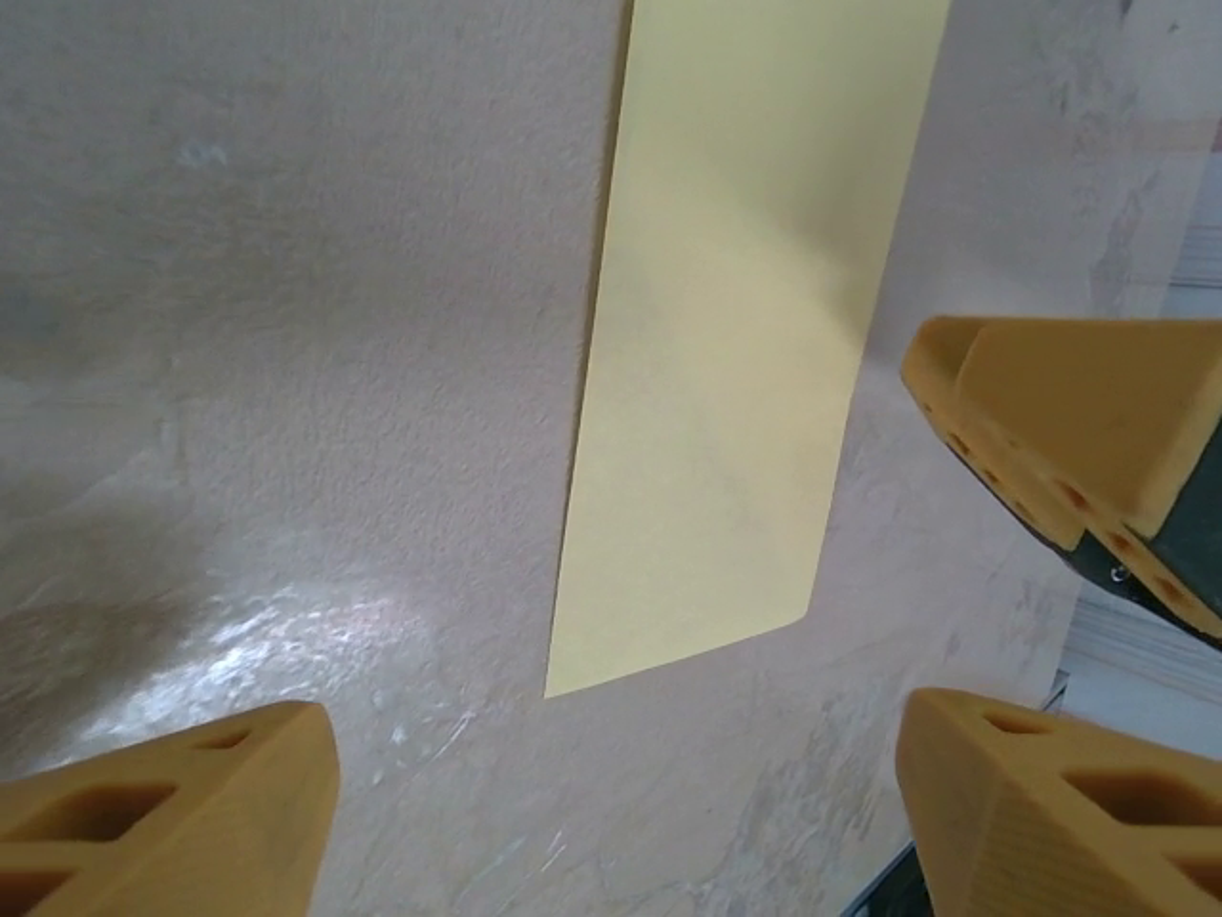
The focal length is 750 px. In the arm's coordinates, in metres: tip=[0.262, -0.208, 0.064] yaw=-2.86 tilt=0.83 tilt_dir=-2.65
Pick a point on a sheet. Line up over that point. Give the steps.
Sheet: at (736, 363)
Going straight down, the gripper lands at: (397, 596)
Gap right in the picture ≈ 0.093 m
Gap up in the picture ≈ 0.027 m
Picture right, in the arm's axes = (cos(yaw), sin(yaw)) = (cos(-2.86), sin(-2.86)) = (-0.961, -0.278)
Picture up, in the arm's axes = (-sin(yaw), cos(yaw)) = (0.278, -0.961)
Move = gap right · picture right + gap up · picture up = 0.093 · (-0.961, -0.278) + 0.027 · (0.278, -0.961) = (-0.082, -0.052) m
Goal = tip + move = (0.262, -0.208) + (-0.082, -0.052) = (0.180, -0.260) m
Distance to move = √((-0.082)² + (-0.052)²) = 0.097 m
Lined up before the move (within 0.02 m)? 0.097 ≥ 0.02, so no
